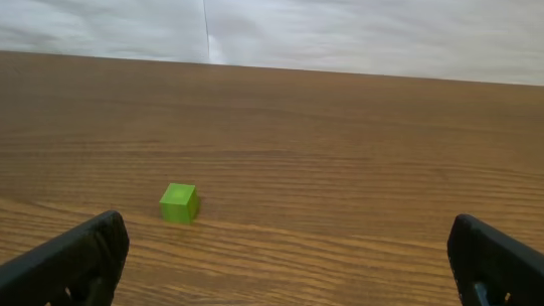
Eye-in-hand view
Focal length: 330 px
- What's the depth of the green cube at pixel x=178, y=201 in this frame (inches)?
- about 12.1 inches
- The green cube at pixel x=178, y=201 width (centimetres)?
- about 3.6 centimetres
